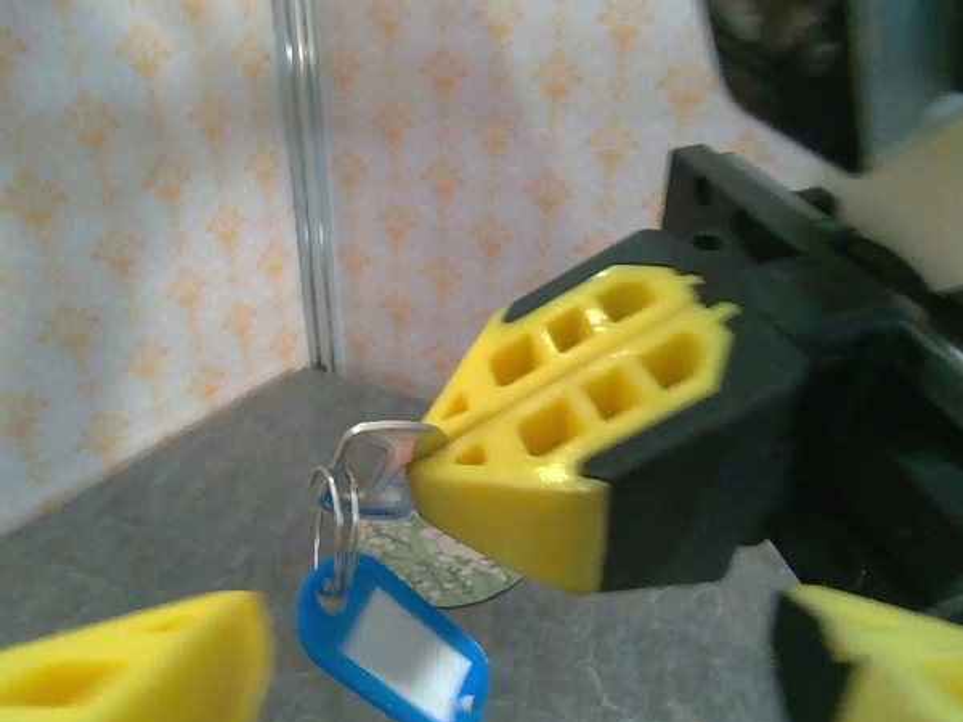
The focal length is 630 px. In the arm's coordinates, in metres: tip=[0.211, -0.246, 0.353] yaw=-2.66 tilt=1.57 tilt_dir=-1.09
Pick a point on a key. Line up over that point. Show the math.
Key: at (382, 437)
Where the gripper would land: below the picture
Offset right in the picture ≈ -0.024 m
Offset up in the picture ≈ 0.027 m
Picture right, in the arm's axes = (cos(yaw), sin(yaw)) = (cos(-2.66), sin(-2.66)) = (-0.886, -0.463)
Picture up, in the arm's axes = (-sin(yaw), cos(yaw)) = (0.463, -0.886)
Move = offset right × picture right + offset up × picture up = -0.024 × (-0.886, -0.463) + 0.027 × (0.463, -0.886) = (0.034, -0.013) m
Target = tip + move = (0.211, -0.246) + (0.034, -0.013) = (0.245, -0.259) m
Length of the move = √(0.034² + (-0.013)²) = 0.036 m
Lined up before the move (within 0.02 m)? 0.036 ≥ 0.02, so no
